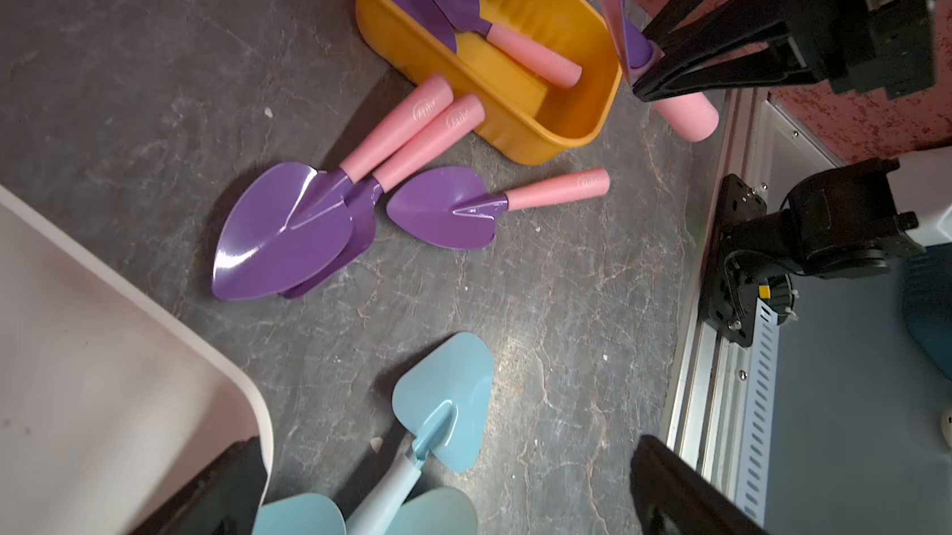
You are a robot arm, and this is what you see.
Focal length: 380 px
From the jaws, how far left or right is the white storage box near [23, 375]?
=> 22.5 cm left
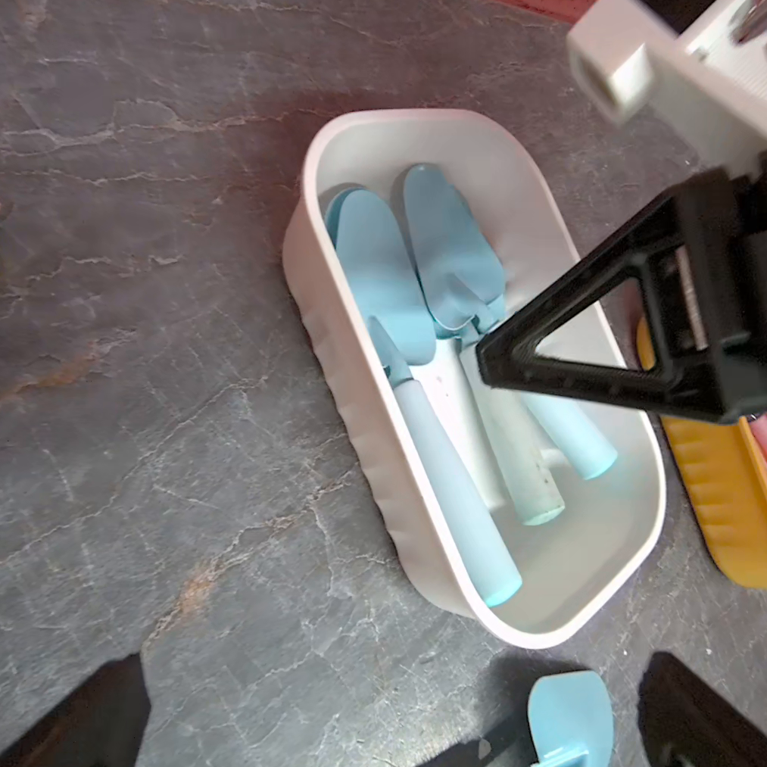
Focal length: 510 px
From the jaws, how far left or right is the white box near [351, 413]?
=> 1.7 cm left
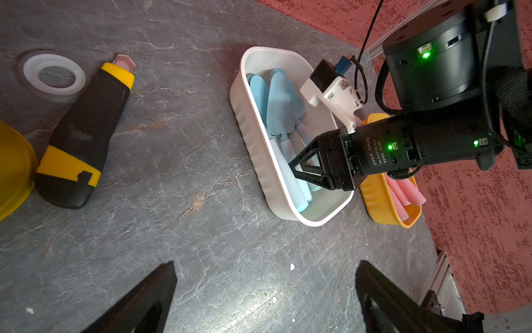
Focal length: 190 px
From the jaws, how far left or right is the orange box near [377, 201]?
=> 24.6 cm right
